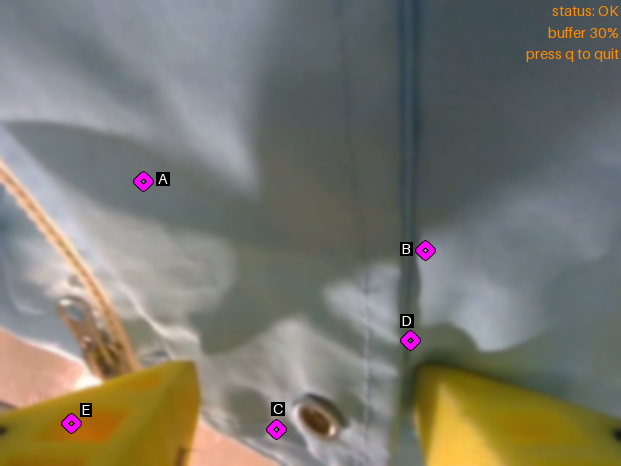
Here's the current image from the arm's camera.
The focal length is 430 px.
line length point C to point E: 6 cm
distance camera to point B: 7 cm
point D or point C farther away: point C
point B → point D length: 2 cm
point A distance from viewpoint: 8 cm
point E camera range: 7 cm
